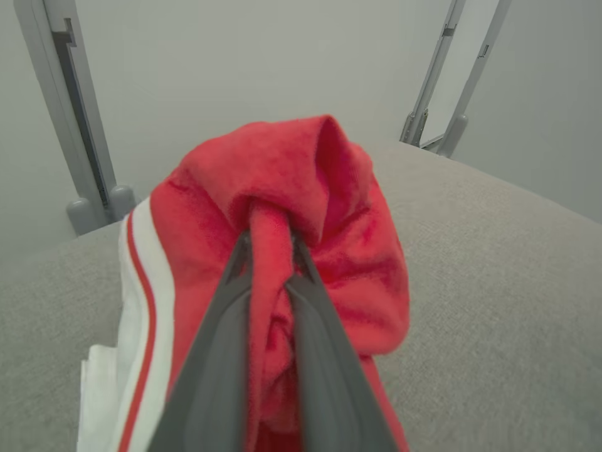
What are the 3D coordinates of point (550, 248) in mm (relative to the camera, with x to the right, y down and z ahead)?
(251, 23, 321)

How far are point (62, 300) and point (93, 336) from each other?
42mm

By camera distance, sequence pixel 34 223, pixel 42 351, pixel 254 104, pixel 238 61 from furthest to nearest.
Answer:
pixel 254 104, pixel 238 61, pixel 34 223, pixel 42 351

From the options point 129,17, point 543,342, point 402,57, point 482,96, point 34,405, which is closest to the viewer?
point 34,405

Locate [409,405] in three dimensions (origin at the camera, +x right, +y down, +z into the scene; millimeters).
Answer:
(59, 99, 173)

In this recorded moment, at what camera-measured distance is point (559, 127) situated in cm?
98.1

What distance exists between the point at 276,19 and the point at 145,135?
313 mm

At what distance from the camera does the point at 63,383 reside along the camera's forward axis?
14.9 cm

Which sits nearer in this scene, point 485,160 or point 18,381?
point 18,381

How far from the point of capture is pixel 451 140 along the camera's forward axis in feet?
4.047

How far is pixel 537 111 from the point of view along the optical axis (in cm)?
101.0

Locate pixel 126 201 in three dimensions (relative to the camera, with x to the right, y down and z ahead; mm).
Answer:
(-313, -42, 522)

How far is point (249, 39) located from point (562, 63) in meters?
0.966

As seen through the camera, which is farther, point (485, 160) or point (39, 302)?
point (485, 160)

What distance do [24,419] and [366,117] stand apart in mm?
911

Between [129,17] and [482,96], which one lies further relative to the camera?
[482,96]

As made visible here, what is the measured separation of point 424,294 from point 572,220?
0.913 ft

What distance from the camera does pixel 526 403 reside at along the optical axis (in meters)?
0.188

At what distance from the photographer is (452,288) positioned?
0.249 meters

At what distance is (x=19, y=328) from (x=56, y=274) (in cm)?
4.7

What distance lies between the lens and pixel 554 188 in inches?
41.29

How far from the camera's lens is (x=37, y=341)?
16.5cm

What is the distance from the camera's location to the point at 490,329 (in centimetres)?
22.6
